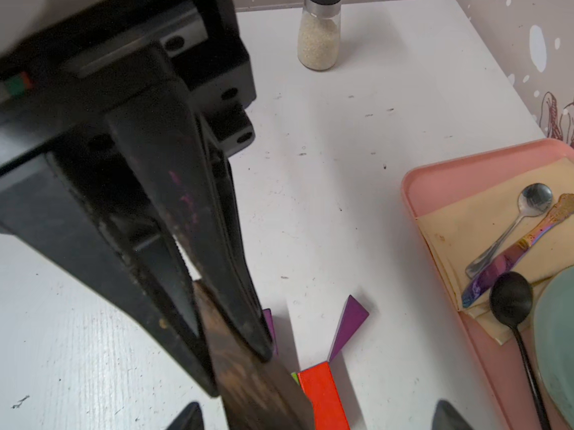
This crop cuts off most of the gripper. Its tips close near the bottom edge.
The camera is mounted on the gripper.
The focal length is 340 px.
The pink tray at pixel (438, 177), left or right of the fingertips, and how much (inches)?

Right by 6.0 inches

What is the forward (approach-axis) distance from the jaw tips to the pink tray at pixel (438, 177) (inches)?

About 14.2 inches

